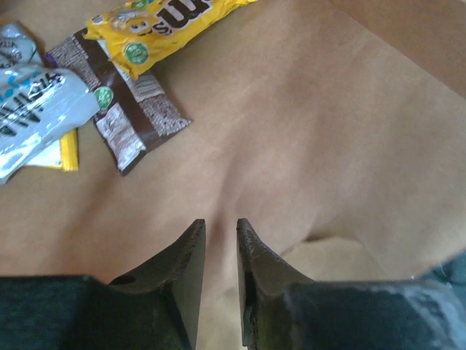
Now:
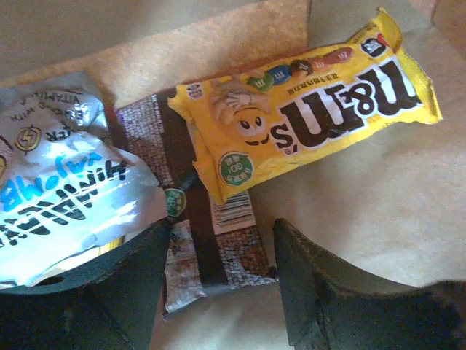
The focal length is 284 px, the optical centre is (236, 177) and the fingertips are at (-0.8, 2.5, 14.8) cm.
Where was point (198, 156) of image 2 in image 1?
[110, 55]
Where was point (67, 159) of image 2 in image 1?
[16, 79]
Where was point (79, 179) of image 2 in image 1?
[28, 89]
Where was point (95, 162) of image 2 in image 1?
[37, 75]
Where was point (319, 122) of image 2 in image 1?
[181, 12]
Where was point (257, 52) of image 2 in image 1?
out of view
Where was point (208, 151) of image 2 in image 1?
[115, 47]
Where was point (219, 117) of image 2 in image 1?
[117, 27]
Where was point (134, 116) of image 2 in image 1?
[61, 51]
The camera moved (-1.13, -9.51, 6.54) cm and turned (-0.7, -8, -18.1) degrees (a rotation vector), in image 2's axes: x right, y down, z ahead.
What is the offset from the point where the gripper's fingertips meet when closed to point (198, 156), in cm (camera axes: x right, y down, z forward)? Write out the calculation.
In image 1: (110, 55)
Lens distortion: small
Corrected for the turn = (110, 55) rotated by (0.7, 8, 18.1) degrees = (196, 30)
Parallax in y = 30 − 156 = -126 px
Pixels from centre = 30 − 177 = -147 px
Depth = (focal length × move down − pixels from centre × move ahead) ÷ parallax = (284 × (-9.51) − (-147) × 6.54) ÷ (-126) = (-2700.84 − (-961.38)) ÷ (-126) = -1739.46 ÷ (-126) = 13.8 cm
Right of the camera = (x − centre x) × depth ÷ focal length = (198 − 236) × 13.8 ÷ 284 = -1.8 cm
Down from the camera = (y − centre y) × depth ÷ focal length = (156 − 177) × 13.8 ÷ 284 = -1.0 cm
From the fingertips = (right, down, depth) − fingertips = (-1.8, -1.0, 13.8) − (-0.8, 2.5, 14.8) = (-1.0, -3.5, -1.0) cm
Between the fingers? no
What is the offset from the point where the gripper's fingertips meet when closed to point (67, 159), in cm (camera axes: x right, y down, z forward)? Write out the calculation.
In image 1: (16, 79)
Lens distortion: small
Corrected for the turn = (16, 79) rotated by (0.7, 8, 18.1) degrees = (109, 31)
Parallax in y = 31 − 159 = -128 px
Pixels from centre = 31 − 177 = -146 px
Depth = (focal length × move down − pixels from centre × move ahead) ÷ parallax = (284 × (-9.51) − (-146) × 6.54) ÷ (-128) = (-2700.84 − (-954.84)) ÷ (-128) = -1746 ÷ (-128) = 13.6 cm
Right of the camera = (x − centre x) × depth ÷ focal length = (67 − 236) × 13.6 ÷ 284 = -8.1 cm
Down from the camera = (y − centre y) × depth ÷ focal length = (159 − 177) × 13.6 ÷ 284 = -0.9 cm
From the fingertips = (right, down, depth) − fingertips = (-8.1, -0.9, 13.6) − (-0.8, 2.5, 14.8) = (-7.3, -3.4, -1.2) cm
Between the fingers? no
